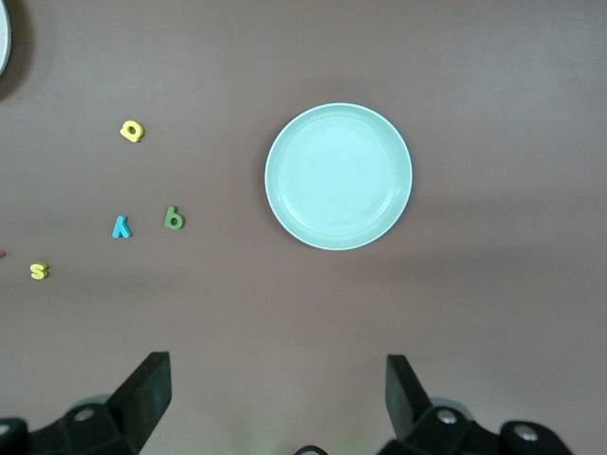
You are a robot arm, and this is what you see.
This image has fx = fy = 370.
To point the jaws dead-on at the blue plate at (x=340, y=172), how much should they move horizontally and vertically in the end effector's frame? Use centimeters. 6.2 centimeters right and 9.7 centimeters up
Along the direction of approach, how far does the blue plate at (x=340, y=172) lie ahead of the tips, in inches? approx. 14.3 inches
